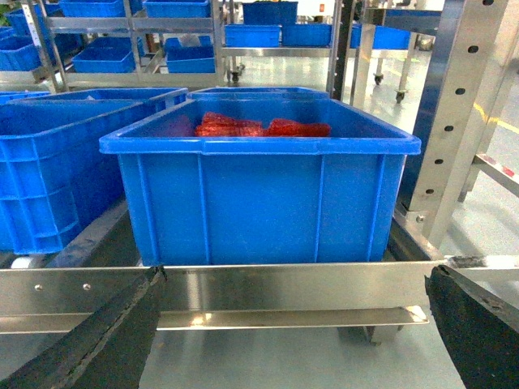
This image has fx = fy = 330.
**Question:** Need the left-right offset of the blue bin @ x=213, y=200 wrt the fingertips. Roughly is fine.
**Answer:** 0.07 meters left

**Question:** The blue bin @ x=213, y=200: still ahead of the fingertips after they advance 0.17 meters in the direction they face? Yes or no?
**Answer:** yes

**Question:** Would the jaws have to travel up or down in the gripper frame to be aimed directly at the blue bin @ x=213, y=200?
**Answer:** down

